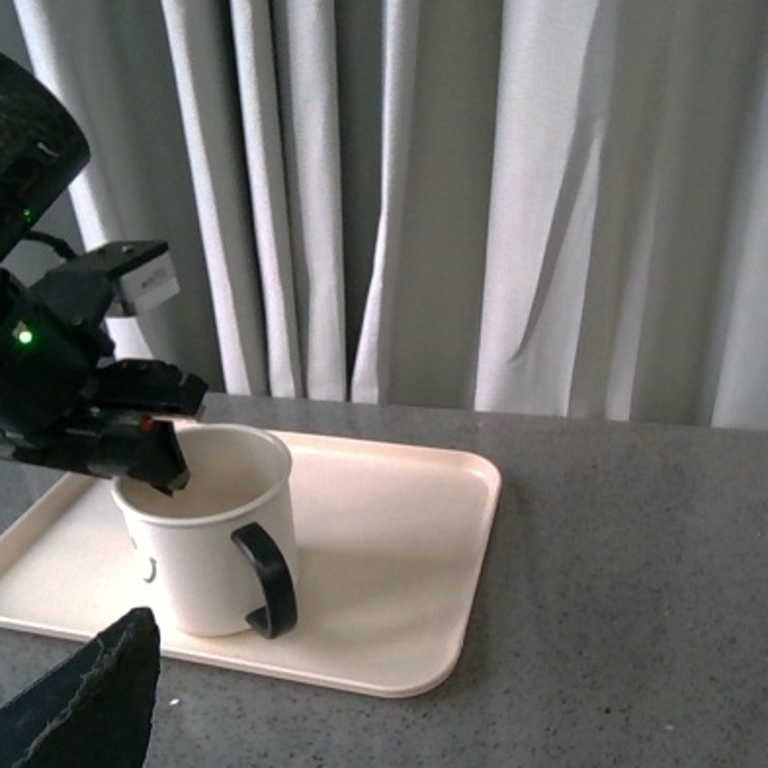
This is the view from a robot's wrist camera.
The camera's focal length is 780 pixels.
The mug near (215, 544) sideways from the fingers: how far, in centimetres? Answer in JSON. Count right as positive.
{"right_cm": -10.8}
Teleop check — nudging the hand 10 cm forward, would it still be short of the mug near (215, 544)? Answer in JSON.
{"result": true}
